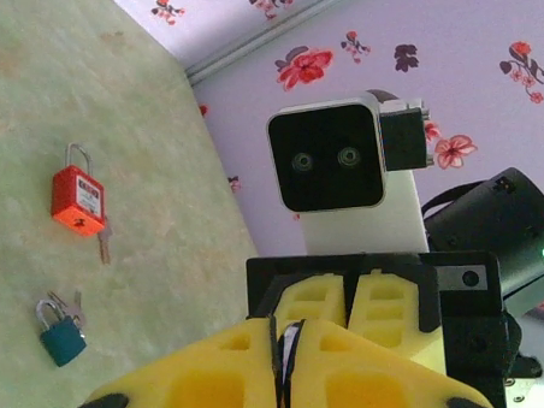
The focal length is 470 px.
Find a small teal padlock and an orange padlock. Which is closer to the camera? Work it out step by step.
Small teal padlock: pixel (61, 340), depth: about 29.8 cm
Orange padlock: pixel (78, 194), depth: about 37.1 cm
Depths: 29.8 < 37.1
Answer: small teal padlock
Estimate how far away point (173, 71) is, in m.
0.875
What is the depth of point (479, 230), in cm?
24.4
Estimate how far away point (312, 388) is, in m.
0.065
